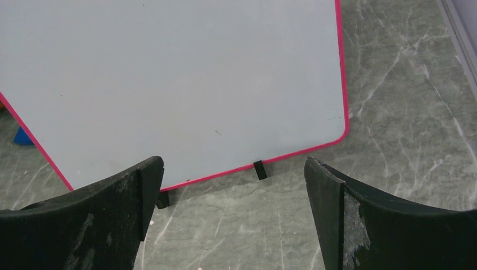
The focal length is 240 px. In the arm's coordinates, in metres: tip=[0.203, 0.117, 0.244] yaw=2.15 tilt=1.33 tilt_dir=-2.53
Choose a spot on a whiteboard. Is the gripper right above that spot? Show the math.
Whiteboard: pixel (199, 82)
Spot straight below the gripper: (264, 217)
Gap right in the picture ~ -0.065 m
Gap up in the picture ~ 0.144 m
Picture right, in the arm's axes = (cos(yaw), sin(yaw)) = (cos(2.15), sin(2.15)) = (-0.547, 0.837)
Picture up, in the arm's axes = (-sin(yaw), cos(yaw)) = (-0.837, -0.547)
Move = gap right * picture right + gap up * picture up = -0.065 * (-0.547, 0.837) + 0.144 * (-0.837, -0.547) = (-0.085, -0.133) m
Goal = tip + move = (0.203, 0.117) + (-0.085, -0.133) = (0.118, -0.016) m
Distance to move = sqrt((-0.085)**2 + (-0.133)**2) = 0.158 m
Lined up (within 0.02 m)? 0.158 >= 0.02, so no
